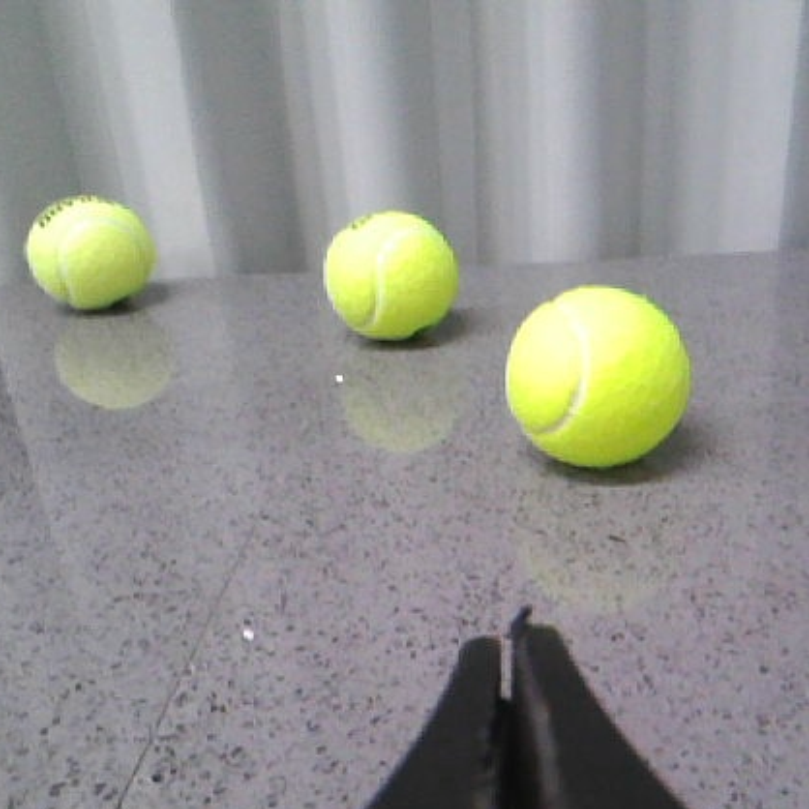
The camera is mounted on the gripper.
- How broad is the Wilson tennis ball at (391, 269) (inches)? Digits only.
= 2.5
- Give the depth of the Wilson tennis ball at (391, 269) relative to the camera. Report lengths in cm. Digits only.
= 45.2
